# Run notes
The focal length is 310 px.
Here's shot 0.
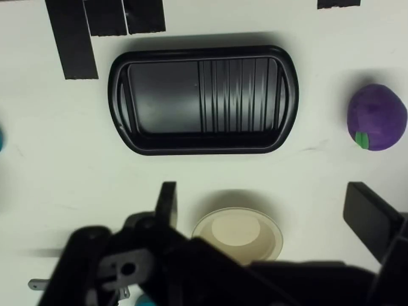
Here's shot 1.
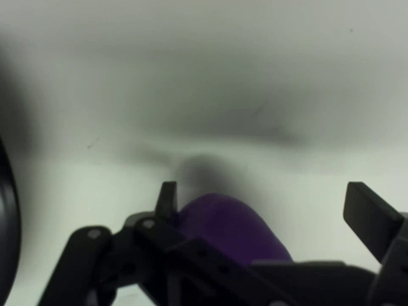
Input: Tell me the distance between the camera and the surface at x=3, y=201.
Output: I'd estimate 0.148 m.
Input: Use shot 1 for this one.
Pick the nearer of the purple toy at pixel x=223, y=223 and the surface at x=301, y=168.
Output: The closer one is the purple toy at pixel x=223, y=223.
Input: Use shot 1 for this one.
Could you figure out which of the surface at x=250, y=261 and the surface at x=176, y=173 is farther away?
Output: That would be the surface at x=176, y=173.
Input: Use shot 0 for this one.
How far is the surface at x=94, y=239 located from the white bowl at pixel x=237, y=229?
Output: Around 0.494 m, point to point.
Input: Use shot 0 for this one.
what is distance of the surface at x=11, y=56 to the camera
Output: It's 0.439 m away.
